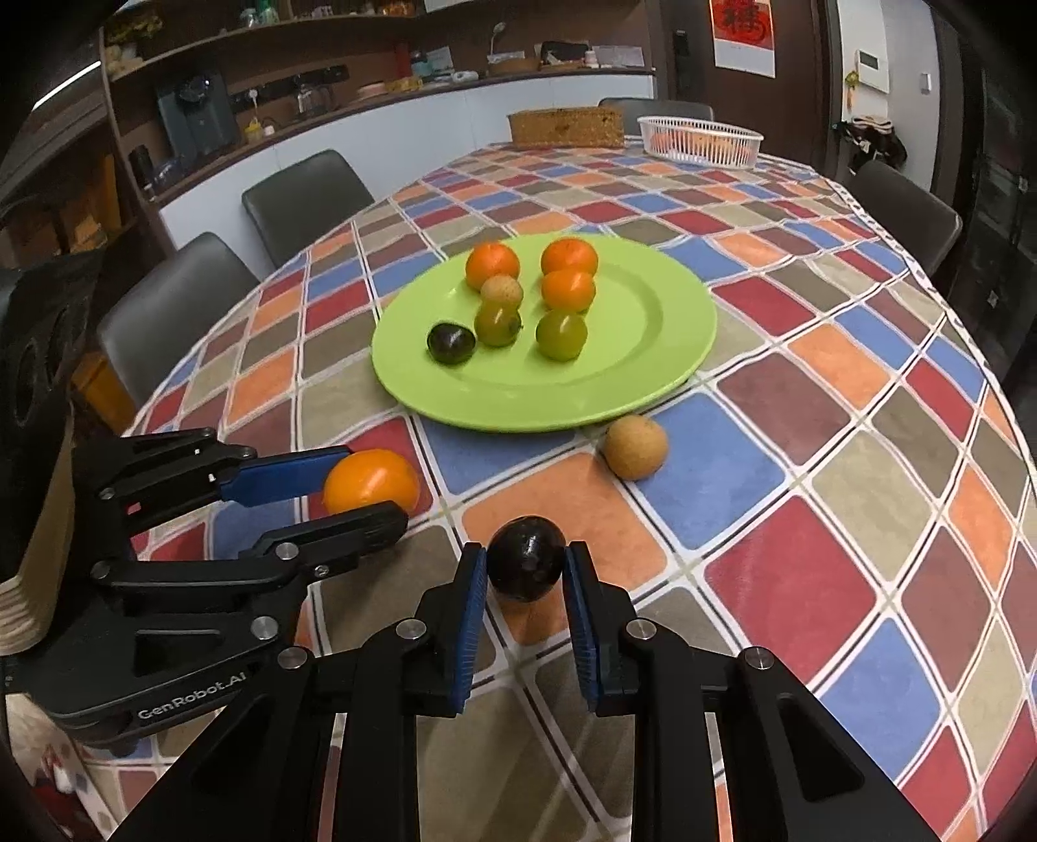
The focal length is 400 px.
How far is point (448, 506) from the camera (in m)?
0.173
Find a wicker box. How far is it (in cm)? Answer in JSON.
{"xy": [565, 126], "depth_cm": 64.6}
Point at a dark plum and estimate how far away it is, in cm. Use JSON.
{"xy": [525, 560], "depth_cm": 11.4}
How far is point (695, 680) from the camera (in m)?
0.061
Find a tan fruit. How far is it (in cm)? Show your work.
Position in the image: (636, 447)
Endpoints: (610, 470), (657, 423)
Apparent span = sqrt((657 - 610)^2 + (470 - 423)^2) = 66 px
True span: about 2.8 cm
Depth = focal length * true span / apparent span = 400 * 2.8 / 66 = 17.0 cm
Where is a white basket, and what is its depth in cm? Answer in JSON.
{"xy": [700, 137], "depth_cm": 50.6}
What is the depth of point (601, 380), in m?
0.192
